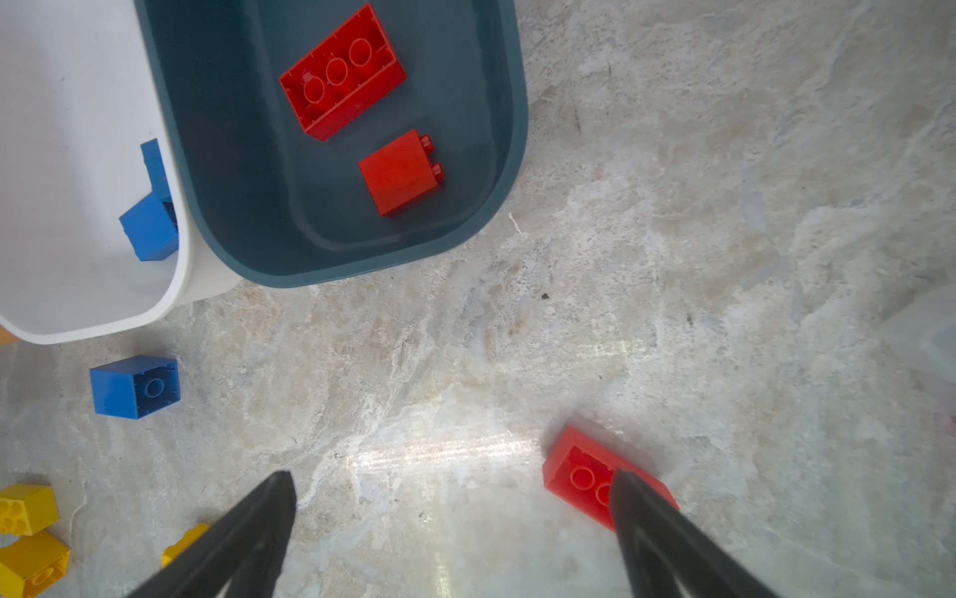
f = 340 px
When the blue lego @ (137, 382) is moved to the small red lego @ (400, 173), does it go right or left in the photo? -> right
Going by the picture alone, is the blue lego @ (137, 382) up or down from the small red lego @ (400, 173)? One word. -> down
